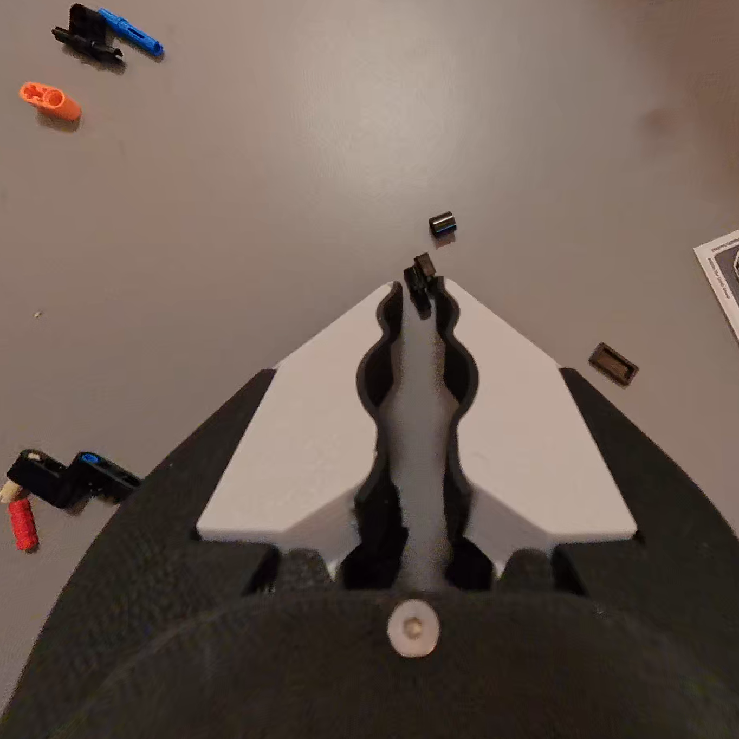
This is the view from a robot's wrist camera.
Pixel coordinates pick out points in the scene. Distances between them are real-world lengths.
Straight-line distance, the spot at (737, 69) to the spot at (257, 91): 18.5 cm.
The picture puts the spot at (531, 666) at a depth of 4.8 cm.
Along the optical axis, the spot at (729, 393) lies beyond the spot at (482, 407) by 6.0 cm.
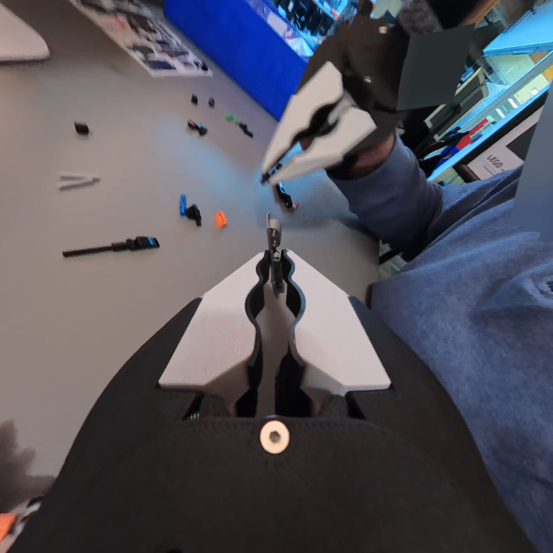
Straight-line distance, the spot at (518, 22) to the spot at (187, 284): 798.8 cm.
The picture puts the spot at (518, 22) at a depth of 443.6 cm.
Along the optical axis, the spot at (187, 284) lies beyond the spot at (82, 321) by 5.0 cm.
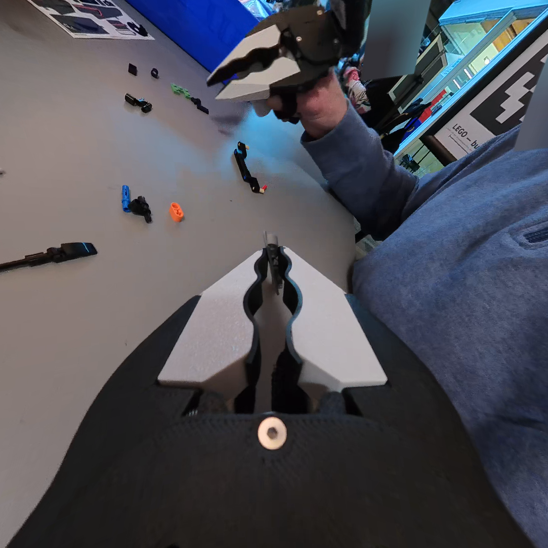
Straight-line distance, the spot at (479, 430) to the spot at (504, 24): 569.1 cm.
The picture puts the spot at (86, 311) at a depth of 13.4 cm.
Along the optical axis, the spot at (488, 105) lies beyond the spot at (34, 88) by 31.0 cm.
